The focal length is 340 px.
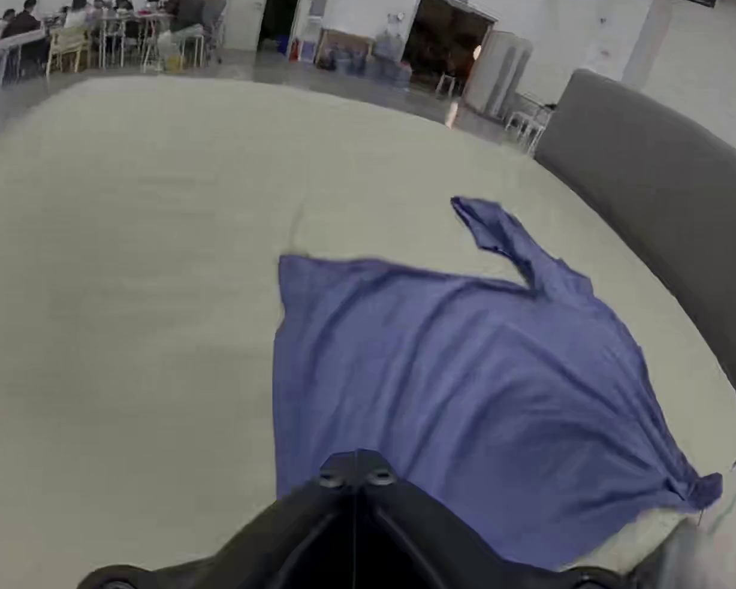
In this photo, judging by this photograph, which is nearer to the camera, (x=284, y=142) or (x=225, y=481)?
(x=225, y=481)

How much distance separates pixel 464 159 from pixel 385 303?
30.34 inches

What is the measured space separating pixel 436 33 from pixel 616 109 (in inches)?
265.26

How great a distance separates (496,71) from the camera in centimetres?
529.7

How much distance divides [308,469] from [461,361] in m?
0.193

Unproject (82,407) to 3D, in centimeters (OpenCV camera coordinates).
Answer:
(-22.4, 8.8, 19.6)

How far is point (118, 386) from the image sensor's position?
0.727ft

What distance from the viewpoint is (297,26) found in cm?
494.5

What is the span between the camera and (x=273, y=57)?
521.8cm

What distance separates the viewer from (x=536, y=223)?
743 millimetres

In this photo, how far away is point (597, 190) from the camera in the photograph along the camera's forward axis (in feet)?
3.559

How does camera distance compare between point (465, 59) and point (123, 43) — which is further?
point (465, 59)

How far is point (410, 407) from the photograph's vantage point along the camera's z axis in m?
0.290

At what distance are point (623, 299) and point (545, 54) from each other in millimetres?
8149

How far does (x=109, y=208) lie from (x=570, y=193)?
1.412 metres

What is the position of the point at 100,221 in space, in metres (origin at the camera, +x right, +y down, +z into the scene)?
(-0.344, -0.097, 0.346)

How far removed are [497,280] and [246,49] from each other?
283.12 inches

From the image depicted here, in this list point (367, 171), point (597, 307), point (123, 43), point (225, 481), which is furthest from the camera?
point (123, 43)

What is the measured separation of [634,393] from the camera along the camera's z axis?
0.383 meters

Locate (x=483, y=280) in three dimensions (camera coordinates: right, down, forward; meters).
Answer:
(0.166, -0.021, 0.470)

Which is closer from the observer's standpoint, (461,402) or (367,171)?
(461,402)

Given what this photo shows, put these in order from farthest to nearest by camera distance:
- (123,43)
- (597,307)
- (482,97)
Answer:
1. (482,97)
2. (123,43)
3. (597,307)

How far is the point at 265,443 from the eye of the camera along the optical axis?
0.233 meters
